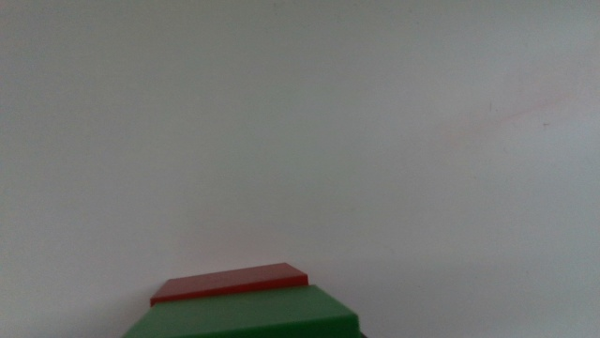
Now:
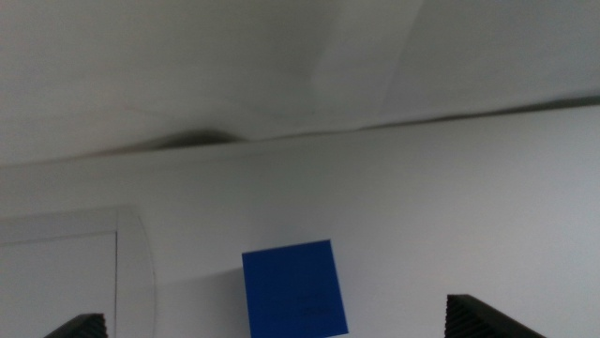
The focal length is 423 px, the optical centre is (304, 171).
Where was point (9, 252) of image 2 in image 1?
out of view
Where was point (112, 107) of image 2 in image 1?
out of view
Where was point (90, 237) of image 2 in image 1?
out of view
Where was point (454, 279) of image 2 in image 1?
out of view
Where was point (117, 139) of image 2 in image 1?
out of view
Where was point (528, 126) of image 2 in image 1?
out of view
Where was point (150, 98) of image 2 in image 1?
out of view
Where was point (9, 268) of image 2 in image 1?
out of view
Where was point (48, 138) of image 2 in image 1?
out of view
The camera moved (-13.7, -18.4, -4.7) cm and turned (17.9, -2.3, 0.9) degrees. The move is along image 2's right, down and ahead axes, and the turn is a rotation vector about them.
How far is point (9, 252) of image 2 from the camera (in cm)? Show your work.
Match in image 1: out of view, so can't triangulate
Depth ≈ 28.1 cm
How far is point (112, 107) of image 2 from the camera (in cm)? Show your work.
Match in image 1: out of view, so can't triangulate
Depth ≈ 24.0 cm
